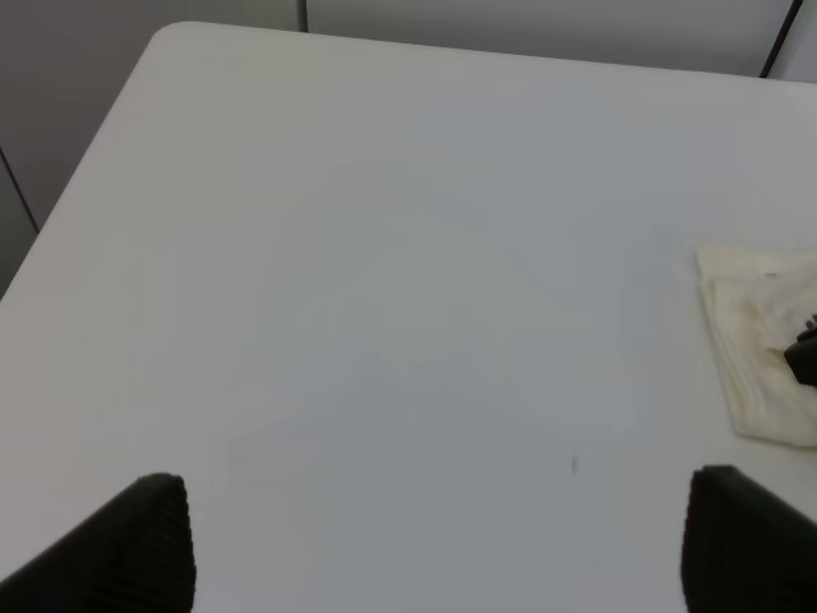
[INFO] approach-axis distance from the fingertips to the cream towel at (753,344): 0.295 meters.
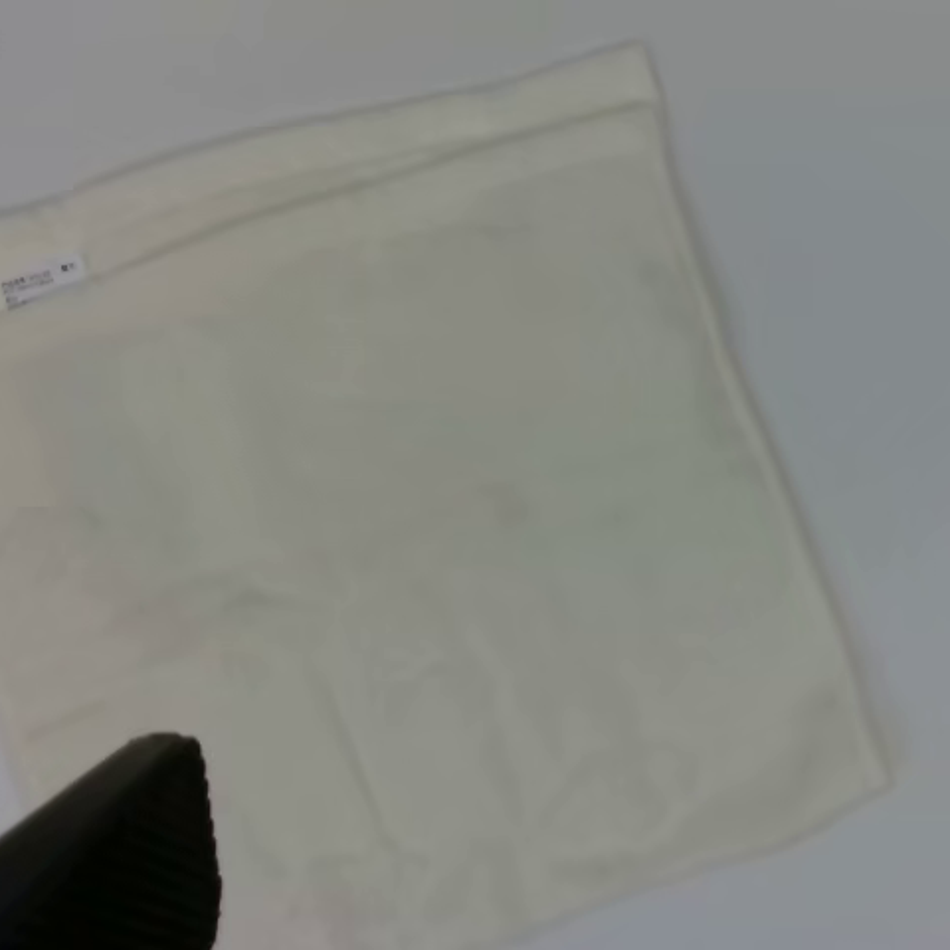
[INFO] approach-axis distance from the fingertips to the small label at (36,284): 0.251 meters.
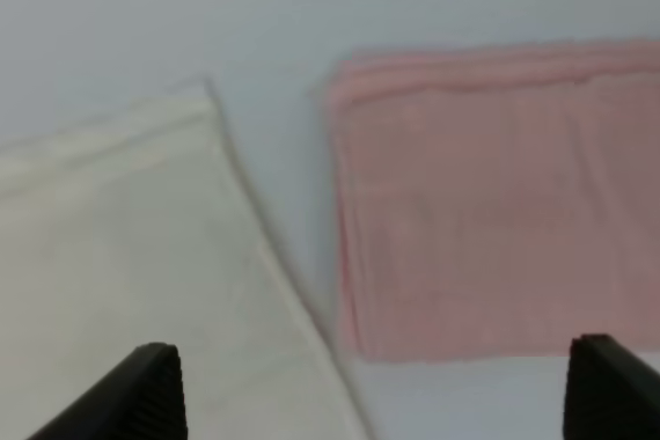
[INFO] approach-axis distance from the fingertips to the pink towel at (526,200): 0.158 meters.
